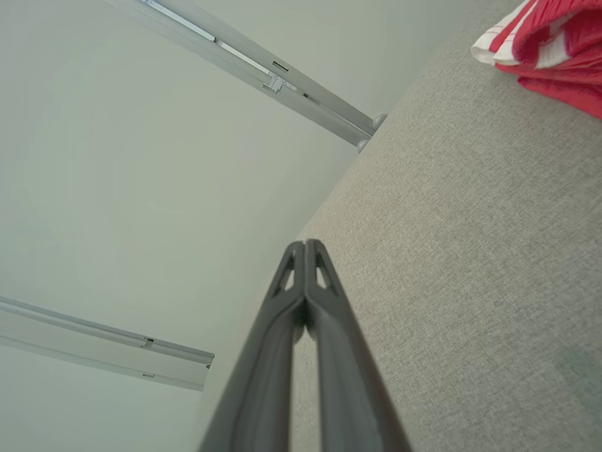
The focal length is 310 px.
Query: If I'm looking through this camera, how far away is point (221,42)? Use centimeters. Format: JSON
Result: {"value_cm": 58}
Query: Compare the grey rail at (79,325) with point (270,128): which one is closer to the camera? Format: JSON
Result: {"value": "point (270,128)"}
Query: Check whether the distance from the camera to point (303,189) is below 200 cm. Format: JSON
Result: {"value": true}
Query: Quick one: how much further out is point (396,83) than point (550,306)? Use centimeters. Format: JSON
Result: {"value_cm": 51}
